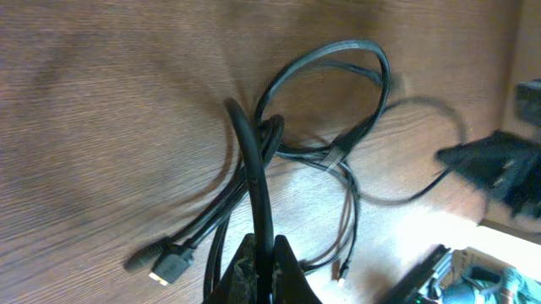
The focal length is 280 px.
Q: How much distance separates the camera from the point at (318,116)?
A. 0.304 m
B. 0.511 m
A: A.
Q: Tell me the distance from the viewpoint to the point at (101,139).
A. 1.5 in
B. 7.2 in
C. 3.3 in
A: B.
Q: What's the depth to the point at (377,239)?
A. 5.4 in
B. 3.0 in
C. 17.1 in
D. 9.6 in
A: C.
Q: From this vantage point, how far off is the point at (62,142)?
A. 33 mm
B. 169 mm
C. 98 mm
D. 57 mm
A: B.
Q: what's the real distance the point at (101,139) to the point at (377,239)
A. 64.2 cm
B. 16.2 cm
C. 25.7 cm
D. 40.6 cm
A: D.
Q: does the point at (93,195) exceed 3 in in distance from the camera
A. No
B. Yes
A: B.
